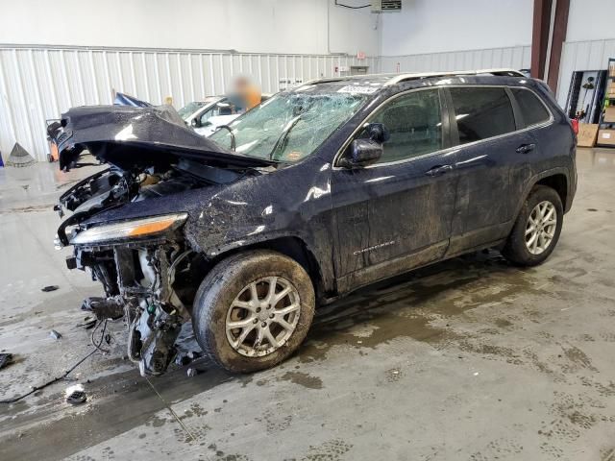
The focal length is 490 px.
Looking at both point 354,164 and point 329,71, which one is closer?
point 354,164

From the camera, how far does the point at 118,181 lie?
3.24 m

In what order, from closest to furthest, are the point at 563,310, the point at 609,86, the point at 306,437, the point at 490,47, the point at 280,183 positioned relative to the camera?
the point at 306,437, the point at 280,183, the point at 563,310, the point at 609,86, the point at 490,47

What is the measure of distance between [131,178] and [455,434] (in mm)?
2289

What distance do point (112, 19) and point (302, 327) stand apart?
13.0 metres

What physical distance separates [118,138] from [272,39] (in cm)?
1485

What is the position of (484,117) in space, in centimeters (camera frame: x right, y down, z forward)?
(134, -85, 367)

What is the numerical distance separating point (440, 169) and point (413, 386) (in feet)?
4.82

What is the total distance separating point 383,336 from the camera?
319cm

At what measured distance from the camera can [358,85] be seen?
134 inches

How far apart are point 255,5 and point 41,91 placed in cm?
699

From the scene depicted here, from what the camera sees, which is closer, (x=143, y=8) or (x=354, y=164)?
(x=354, y=164)

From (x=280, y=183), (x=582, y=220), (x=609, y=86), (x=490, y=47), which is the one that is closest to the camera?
(x=280, y=183)

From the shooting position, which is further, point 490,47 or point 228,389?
point 490,47

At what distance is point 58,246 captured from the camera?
9.96 ft

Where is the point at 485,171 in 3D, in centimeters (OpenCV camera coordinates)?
(130, -43, 357)

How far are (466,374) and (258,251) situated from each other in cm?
136

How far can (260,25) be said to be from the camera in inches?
621

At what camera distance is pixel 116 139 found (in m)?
2.44

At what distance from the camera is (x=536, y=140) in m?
3.91

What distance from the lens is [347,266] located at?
3.04 metres

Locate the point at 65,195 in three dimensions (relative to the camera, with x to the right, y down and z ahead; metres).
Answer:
(-1.67, -0.24, 3.36)

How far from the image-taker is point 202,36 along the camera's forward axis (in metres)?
14.6
